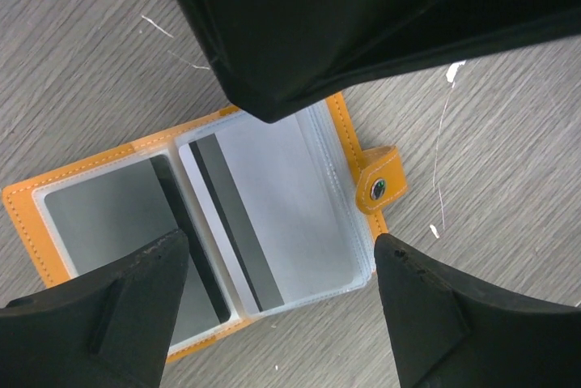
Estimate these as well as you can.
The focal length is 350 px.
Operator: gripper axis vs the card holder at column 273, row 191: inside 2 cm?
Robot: Yes.
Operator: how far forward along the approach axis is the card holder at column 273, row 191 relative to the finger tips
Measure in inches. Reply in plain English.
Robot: Depth-wise, along the approach, the card holder at column 273, row 191 lies in front of the fingers by 0.7 in.
